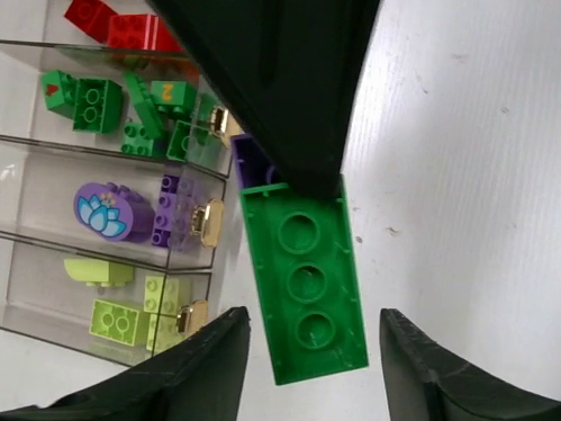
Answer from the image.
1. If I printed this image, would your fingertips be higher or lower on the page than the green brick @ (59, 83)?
lower
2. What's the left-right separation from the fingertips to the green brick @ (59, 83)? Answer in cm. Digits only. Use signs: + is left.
22.9
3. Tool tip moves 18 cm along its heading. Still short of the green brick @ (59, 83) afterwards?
yes
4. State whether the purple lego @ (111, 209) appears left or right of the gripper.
left
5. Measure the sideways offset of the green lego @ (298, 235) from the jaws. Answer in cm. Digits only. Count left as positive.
0.3
